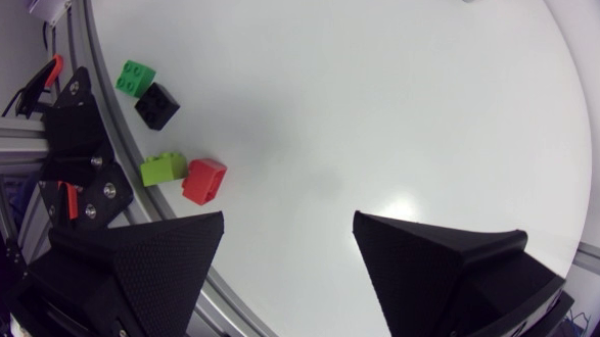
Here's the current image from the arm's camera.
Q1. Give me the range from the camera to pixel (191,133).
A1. about 8 in

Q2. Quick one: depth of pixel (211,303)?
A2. about 7 in

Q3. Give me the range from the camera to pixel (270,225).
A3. about 8 in

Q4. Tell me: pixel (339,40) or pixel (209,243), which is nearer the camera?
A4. pixel (209,243)

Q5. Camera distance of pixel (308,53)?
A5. about 8 in

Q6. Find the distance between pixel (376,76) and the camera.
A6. about 8 in

